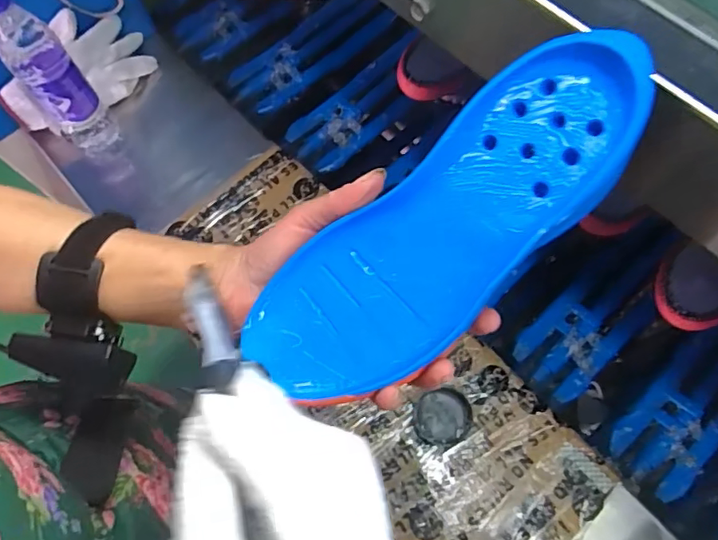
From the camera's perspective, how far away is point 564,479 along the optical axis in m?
0.541

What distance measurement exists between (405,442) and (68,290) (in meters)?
0.369

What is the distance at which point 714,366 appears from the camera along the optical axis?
1.974 feet

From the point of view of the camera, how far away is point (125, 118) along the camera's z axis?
2.498 feet

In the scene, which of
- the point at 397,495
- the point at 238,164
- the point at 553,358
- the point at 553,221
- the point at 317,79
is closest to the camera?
the point at 553,221

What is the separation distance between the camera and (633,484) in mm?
567

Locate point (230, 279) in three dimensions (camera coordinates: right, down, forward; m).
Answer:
(-0.077, 0.005, 0.317)

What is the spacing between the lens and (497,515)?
1.746ft

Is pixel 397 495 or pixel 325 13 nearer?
pixel 397 495

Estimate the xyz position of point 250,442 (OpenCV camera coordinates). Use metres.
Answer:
(-0.041, 0.066, 0.202)

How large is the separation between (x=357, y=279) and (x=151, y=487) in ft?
0.688

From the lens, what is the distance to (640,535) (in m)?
0.522

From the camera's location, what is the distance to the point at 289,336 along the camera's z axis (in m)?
0.292

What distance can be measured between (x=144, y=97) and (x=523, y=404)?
0.659m

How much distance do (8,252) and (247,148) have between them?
43.4cm

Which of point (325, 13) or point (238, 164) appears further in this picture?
point (325, 13)

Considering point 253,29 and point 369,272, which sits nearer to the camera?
point 369,272

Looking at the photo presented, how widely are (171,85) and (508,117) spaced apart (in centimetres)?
65.0

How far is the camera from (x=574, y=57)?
24.5 cm

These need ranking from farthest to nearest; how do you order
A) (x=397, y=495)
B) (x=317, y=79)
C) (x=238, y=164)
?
(x=317, y=79), (x=238, y=164), (x=397, y=495)

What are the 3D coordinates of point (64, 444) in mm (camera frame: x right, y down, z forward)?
(-189, 112, 340)

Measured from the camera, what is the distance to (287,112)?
2.562 ft
